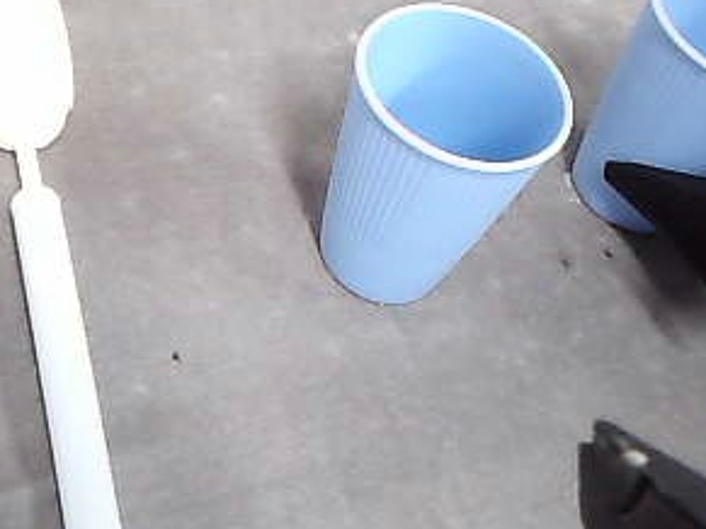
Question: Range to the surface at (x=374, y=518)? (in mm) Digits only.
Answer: 411

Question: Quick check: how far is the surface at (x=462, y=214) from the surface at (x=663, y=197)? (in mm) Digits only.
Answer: 119

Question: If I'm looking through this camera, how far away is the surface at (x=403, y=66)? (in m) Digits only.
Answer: 0.43

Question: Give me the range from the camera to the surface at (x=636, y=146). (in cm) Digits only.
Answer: 49

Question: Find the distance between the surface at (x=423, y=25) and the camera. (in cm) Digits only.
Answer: 42

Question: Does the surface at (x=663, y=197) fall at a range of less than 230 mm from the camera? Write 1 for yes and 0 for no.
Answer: 0

